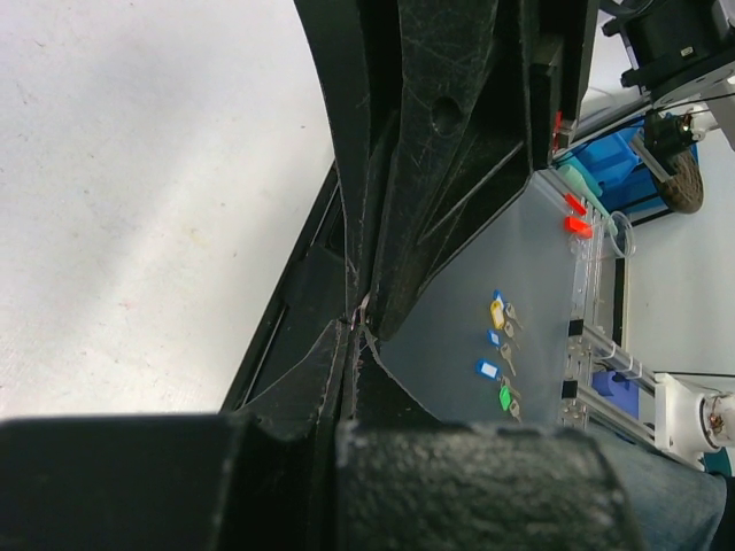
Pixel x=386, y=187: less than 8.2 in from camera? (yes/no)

yes

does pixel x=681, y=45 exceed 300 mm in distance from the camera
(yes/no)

yes

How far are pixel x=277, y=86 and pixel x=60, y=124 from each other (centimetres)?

The distance is about 25.3 cm.

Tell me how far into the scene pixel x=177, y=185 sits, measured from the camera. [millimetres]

About 474 mm.

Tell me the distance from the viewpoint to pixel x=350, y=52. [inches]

About 4.4 in.

